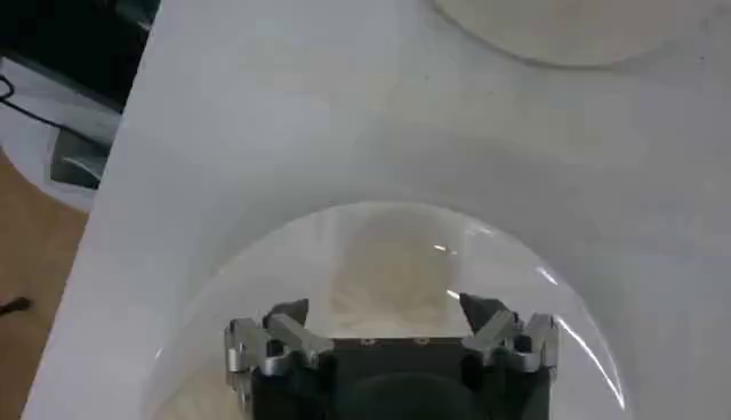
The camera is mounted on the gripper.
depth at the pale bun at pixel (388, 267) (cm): 25.0
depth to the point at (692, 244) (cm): 27.6
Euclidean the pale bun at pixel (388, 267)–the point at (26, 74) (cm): 90.5
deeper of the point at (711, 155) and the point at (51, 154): point at (51, 154)
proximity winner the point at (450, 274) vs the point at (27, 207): point at (450, 274)
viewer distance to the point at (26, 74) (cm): 73.6
